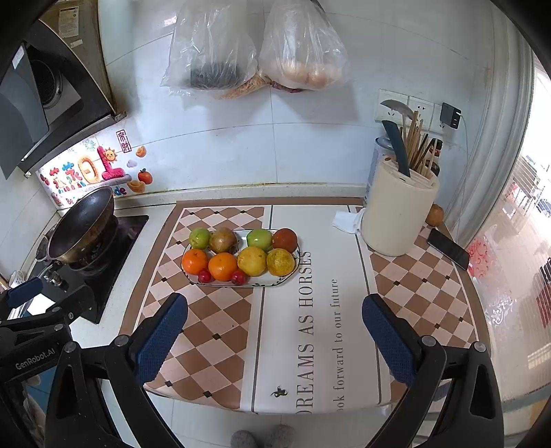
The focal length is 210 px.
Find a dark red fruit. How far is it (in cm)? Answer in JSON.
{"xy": [285, 240], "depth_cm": 44.9}
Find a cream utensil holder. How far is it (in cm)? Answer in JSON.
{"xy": [396, 210], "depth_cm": 38.7}
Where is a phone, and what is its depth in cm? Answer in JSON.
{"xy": [448, 248], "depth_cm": 45.5}
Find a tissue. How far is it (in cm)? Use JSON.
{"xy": [348, 221], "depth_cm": 55.2}
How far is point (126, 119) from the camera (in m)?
0.451
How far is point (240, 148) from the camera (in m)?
0.545
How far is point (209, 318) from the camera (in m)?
0.402
